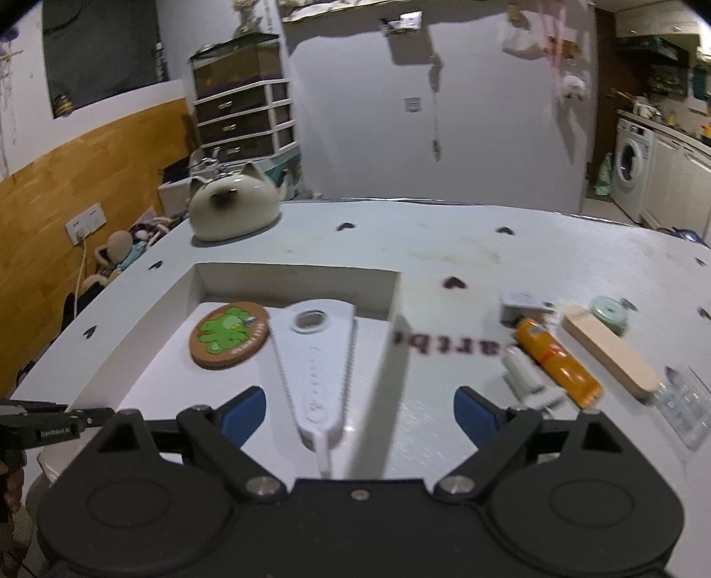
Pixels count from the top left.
Input: Tell me how far into the scene the surface at (367, 94) sits, measured from the camera. Use metres.
Output: 1.036 m.
Input: Please tell me the depth of the surface at (256, 218) as seen from the camera. Use metres.
Output: 0.537 m.
Input: How far away from the viewer does the pale wooden block at (607, 351) sit, in metres?
Output: 0.253 m.
Input: how far away is the ribbed white plastic opener at (313, 360) from the camera in this shot
Use metres.
Output: 0.286 m.
Input: Now determine: the surface at (533, 423) or the orange tube at (558, 363), which is farther from the camera?
Output: The orange tube at (558, 363).
Input: Along the viewing direction, how far away is the surface at (557, 377), in metres?
Output: 0.253 m.
Input: Distance between the surface at (203, 122) and the pale wooden block at (607, 351) please
Use metres.
Output: 1.362 m.
Input: Estimate the camera's range to the surface at (291, 47). Use metres.
Output: 0.952 m.
